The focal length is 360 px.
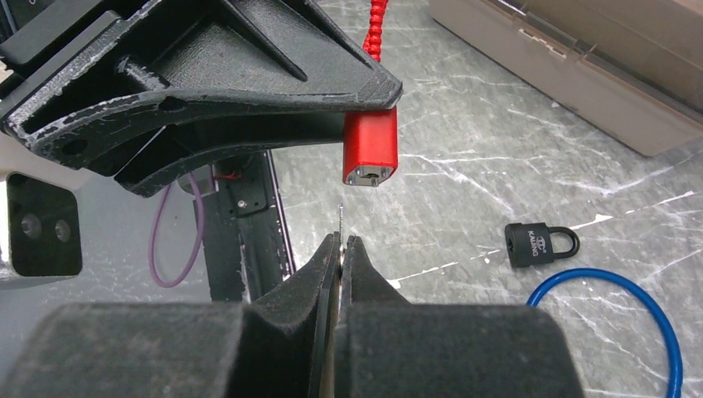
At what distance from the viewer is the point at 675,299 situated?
43.9 cm

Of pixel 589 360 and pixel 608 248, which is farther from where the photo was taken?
pixel 608 248

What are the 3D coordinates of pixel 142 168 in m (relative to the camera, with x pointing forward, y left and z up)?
(0.162, 0.098, 0.013)

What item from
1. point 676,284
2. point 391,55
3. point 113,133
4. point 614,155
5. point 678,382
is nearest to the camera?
point 113,133

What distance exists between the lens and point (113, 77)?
11.8cm

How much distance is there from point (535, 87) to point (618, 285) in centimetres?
29.8

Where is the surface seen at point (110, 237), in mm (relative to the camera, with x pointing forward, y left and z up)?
(553, 384, -62)

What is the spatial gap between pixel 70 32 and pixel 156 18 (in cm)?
2.7

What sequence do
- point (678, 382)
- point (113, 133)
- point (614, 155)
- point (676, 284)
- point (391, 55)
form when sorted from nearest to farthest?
point (113, 133), point (678, 382), point (676, 284), point (614, 155), point (391, 55)

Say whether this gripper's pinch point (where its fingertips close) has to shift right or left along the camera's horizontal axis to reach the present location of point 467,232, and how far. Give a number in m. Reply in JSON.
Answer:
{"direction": "right", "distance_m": 0.156}

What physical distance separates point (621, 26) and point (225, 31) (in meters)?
0.444

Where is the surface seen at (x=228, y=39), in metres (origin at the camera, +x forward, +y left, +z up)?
(0.133, 0.048, 0.059)

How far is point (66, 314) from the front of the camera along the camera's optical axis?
3.3 cm

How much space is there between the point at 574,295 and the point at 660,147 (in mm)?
218

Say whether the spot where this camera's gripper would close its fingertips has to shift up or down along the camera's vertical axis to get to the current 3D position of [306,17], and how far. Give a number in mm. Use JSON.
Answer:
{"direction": "up", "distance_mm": 88}

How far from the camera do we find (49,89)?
0.106 meters

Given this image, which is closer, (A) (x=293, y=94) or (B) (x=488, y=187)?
(A) (x=293, y=94)

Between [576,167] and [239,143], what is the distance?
19.43 inches

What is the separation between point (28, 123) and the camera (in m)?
0.104

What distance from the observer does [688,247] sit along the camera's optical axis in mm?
454

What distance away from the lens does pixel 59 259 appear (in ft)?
0.501

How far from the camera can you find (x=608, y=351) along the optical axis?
43.2 centimetres

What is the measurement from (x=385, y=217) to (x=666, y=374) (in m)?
0.381

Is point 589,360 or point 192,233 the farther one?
point 192,233

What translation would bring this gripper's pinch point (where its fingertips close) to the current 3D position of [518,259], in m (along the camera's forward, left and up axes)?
(0.303, -0.208, -0.060)

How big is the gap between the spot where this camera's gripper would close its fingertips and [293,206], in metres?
0.397

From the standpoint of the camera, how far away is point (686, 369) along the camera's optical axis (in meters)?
0.417
